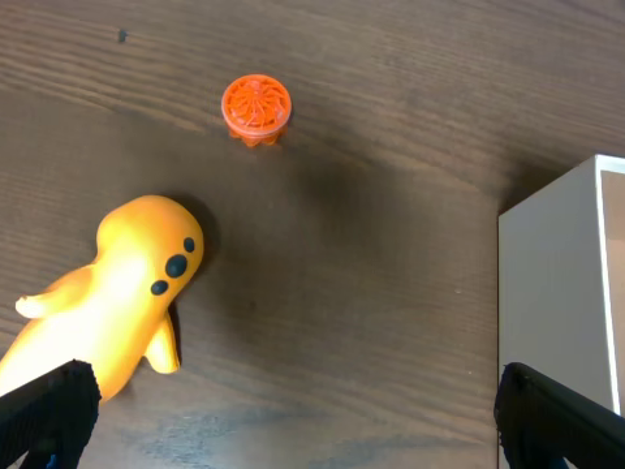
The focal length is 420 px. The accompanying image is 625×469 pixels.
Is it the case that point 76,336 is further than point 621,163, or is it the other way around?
point 621,163

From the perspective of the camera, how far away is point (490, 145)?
1.164 feet

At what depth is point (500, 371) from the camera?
0.295 metres

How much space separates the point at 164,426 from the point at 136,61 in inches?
10.97

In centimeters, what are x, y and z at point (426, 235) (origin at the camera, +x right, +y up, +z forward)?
(8.5, -0.1, 32.3)

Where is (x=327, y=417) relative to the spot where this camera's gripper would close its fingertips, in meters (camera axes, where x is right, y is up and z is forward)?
(0.015, -0.085, 0.179)

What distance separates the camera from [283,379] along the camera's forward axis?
0.911 ft

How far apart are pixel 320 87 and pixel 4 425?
32.9 centimetres

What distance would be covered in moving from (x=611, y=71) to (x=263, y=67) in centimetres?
31.7

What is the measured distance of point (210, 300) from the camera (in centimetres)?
28.7

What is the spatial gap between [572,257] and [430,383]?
11.9 cm

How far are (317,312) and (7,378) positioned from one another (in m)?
0.183

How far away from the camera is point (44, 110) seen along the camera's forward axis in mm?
315

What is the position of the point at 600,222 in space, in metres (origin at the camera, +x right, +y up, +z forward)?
(0.153, 0.007, 0.230)

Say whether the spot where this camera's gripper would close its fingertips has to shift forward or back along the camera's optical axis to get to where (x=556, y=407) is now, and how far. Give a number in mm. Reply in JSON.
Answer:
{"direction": "back", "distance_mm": 21}

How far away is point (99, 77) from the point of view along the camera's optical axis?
33.0 centimetres

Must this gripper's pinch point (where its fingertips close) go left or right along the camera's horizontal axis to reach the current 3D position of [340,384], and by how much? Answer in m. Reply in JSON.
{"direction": "right", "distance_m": 0.024}

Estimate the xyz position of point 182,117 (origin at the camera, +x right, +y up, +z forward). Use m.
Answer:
(-0.102, 0.092, 0.327)

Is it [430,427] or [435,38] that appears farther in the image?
[435,38]

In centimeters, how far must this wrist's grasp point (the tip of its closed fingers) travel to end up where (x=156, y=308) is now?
16.5

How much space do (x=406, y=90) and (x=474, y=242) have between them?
5.50 inches

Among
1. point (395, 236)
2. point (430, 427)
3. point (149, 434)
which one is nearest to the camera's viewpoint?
point (149, 434)

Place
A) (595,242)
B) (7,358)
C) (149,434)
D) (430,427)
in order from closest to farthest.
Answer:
(7,358) < (595,242) < (149,434) < (430,427)

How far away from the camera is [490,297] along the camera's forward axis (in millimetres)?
314

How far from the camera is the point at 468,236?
0.327 m

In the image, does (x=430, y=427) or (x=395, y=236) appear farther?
(x=395, y=236)

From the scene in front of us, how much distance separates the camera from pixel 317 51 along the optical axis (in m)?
0.363
